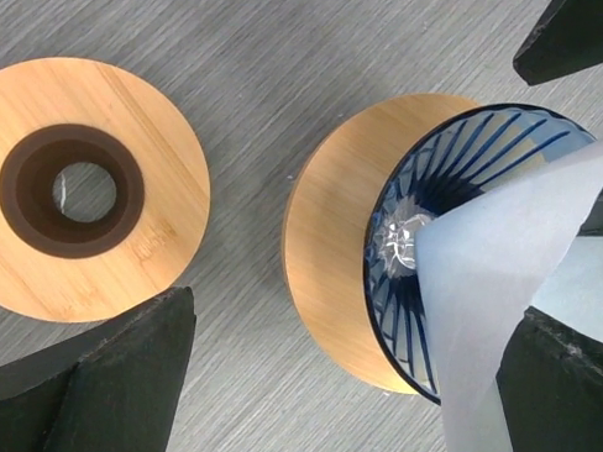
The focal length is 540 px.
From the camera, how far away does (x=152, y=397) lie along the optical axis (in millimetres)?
122

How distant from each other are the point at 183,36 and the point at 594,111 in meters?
0.251

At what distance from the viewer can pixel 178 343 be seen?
0.140 metres

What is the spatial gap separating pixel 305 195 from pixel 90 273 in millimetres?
117

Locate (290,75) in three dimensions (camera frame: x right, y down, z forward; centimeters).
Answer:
(-0.5, -8.1, 29.0)

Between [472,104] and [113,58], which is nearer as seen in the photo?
[472,104]

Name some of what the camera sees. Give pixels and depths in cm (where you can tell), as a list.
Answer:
- dripper [468,173]
- white paper coffee filter [509,295]: 11.5 cm

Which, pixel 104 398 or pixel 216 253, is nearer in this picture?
pixel 104 398

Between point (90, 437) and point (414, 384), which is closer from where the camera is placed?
point (90, 437)

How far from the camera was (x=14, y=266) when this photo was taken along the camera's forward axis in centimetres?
24.8

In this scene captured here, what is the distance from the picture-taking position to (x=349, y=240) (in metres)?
0.201

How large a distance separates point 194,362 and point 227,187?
0.095 m

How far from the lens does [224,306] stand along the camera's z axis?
29.0 cm

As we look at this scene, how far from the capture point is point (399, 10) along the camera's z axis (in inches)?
11.77

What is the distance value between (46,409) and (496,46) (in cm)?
30.7

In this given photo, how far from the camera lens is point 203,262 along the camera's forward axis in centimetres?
28.7

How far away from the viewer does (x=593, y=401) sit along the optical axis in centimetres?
8.2

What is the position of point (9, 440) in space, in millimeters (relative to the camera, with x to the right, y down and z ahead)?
(-38, 28, 72)
